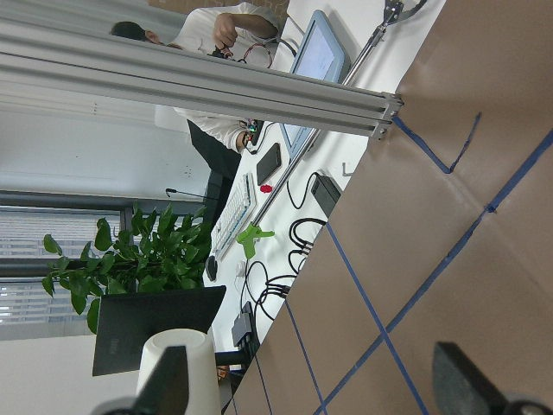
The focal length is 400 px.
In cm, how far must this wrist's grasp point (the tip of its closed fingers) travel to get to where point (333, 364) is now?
60.4

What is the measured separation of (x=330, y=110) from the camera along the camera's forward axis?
1.796 feet

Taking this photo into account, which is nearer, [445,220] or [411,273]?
[445,220]

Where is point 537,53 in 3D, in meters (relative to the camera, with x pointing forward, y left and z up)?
(0.408, -0.263, 0.156)

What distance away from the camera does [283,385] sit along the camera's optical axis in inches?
34.82

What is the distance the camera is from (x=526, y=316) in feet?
1.33

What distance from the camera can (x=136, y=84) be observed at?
0.45m

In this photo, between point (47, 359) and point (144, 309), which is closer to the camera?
point (144, 309)

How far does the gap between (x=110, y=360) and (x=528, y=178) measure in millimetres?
1177

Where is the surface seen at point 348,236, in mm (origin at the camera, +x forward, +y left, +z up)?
(688, -116, -54)

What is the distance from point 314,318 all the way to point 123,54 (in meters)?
0.57

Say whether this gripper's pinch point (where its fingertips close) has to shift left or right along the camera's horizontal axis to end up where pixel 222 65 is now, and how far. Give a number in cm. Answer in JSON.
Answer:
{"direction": "left", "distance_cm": 8.0}

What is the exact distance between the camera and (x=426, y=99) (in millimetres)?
540

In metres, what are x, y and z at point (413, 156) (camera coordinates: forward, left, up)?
(0.558, -0.184, 0.067)

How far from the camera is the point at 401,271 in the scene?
0.57m

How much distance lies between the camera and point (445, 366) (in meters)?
0.13

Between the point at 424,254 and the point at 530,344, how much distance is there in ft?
0.54

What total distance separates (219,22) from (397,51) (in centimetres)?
75.3

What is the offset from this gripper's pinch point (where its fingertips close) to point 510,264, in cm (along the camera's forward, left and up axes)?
(26.4, -23.3, -0.4)

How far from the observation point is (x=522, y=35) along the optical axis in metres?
0.42

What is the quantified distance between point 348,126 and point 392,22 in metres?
0.26

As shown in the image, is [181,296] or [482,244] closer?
[482,244]

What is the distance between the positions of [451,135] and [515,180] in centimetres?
10.5

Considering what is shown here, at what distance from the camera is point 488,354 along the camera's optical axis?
0.44m

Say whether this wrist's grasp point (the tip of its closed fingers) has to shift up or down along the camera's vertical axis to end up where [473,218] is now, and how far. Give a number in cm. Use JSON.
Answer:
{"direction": "up", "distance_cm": 4.4}

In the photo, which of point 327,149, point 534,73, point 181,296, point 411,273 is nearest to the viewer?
point 534,73

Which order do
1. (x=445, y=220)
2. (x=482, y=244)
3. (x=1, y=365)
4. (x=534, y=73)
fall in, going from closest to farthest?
(x=534, y=73) < (x=482, y=244) < (x=445, y=220) < (x=1, y=365)
